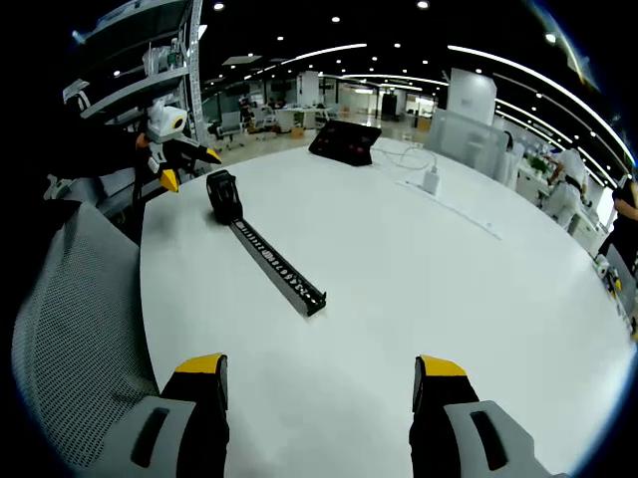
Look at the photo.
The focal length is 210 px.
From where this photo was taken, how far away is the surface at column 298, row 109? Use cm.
The depth is 353.4 cm.

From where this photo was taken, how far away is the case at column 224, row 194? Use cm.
The depth is 32.3 cm.

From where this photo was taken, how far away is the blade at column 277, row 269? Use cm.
The depth is 24.9 cm.

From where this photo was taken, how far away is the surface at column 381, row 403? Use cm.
The depth is 14.4 cm.

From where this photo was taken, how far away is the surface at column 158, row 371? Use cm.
The depth is 14.6 cm.

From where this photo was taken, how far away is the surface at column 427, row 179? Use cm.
The depth is 44.0 cm.

